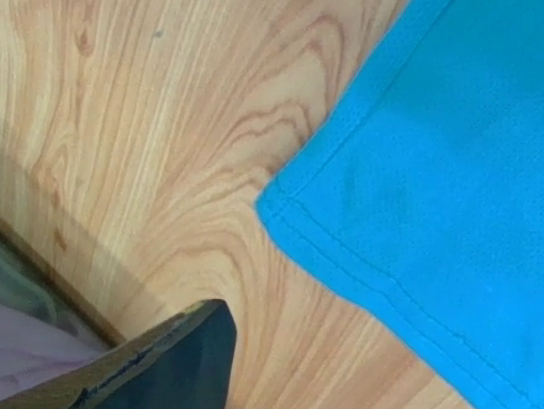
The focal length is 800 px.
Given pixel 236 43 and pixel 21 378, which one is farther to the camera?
pixel 21 378

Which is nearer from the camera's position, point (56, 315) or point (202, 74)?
point (202, 74)

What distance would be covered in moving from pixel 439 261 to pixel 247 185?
68mm

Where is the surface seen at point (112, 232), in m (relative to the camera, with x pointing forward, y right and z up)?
(0.312, -0.056, -0.011)

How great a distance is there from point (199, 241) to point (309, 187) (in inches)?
2.52

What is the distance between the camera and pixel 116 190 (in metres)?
0.299

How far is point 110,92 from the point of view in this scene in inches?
10.74

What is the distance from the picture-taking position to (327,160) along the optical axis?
22.6cm

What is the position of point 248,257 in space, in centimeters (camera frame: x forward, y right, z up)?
(27.1, -0.6, -1.7)

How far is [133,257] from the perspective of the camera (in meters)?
0.313

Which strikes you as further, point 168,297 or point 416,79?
point 168,297

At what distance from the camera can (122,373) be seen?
0.366ft

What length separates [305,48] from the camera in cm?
21.4

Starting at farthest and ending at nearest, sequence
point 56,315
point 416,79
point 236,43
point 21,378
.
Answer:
point 56,315
point 21,378
point 236,43
point 416,79

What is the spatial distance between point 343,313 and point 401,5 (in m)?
0.106

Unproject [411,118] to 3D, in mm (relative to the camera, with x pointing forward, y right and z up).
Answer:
(202, 35, 22)

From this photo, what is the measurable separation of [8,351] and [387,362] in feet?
0.462

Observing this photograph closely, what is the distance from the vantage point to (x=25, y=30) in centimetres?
28.4

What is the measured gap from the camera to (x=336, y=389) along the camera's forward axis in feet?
0.913

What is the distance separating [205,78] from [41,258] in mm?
144

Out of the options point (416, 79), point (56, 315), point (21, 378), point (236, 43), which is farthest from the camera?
point (56, 315)

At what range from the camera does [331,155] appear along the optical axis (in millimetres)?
224
